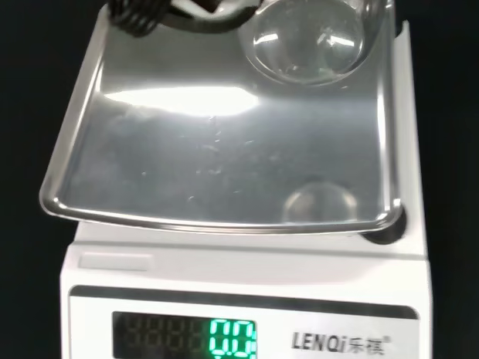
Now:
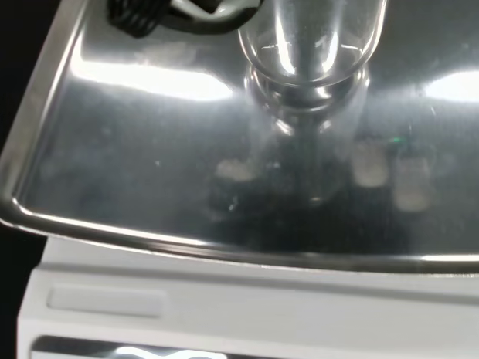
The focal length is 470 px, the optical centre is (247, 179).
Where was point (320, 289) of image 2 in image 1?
[250, 249]
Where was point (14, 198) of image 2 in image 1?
[56, 198]
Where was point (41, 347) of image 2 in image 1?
[76, 293]
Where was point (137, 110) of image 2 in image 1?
[132, 137]
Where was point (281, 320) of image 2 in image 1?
[225, 269]
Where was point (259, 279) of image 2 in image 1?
[213, 244]
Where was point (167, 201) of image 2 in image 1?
[151, 196]
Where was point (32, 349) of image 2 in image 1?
[70, 294]
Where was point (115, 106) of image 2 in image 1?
[118, 136]
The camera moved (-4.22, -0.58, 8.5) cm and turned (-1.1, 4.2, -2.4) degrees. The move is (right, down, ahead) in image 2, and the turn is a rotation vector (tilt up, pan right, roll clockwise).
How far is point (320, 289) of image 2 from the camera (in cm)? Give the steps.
Same point in image 1: (250, 249)
Lens distortion: small
With the camera's turn undone = (250, 249) rotated by (1.1, -4.2, 2.4) degrees = (213, 239)
Parallax in x = 213 - 320 = -107 px
Pixels from centre = 213 - 247 = -34 px
Depth = (focal length * move right - pixels from centre * move ahead) / parallax = (470 * (-4.22) - (-34) * 8.5) / (-107) = (-1983.4 - (-289)) / (-107) = -1694.4 / (-107) = 15.8 cm
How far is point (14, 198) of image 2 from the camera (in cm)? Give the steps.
Same point in image 1: (56, 198)
Lens distortion: small
With the camera's turn undone = (56, 198) rotated by (1.1, -4.2, 2.4) degrees = (14, 180)
Parallax in y = 180 - 198 = -18 px
Pixels from centre = 180 - 179 = 1 px
Depth = (focal length * move down - pixels from centre * move ahead) / parallax = (470 * (-0.58) - 1 * 8.5) / (-18) = (-272.6 - 8.5) / (-18) = -281.1 / (-18) = 15.6 cm
